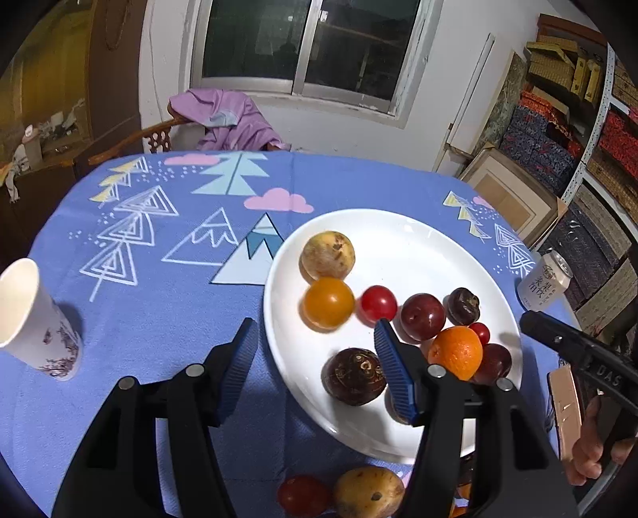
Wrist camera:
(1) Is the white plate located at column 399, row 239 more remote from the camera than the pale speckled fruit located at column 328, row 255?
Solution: Yep
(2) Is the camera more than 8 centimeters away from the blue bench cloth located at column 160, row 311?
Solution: Yep
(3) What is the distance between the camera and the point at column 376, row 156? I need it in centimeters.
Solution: 124.1 centimeters
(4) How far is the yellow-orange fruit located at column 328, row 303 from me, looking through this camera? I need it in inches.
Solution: 6.7 inches
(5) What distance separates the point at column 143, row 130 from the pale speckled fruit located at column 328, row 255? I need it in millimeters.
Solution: 923 millimeters
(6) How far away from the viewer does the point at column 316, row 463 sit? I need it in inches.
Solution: 4.8 inches
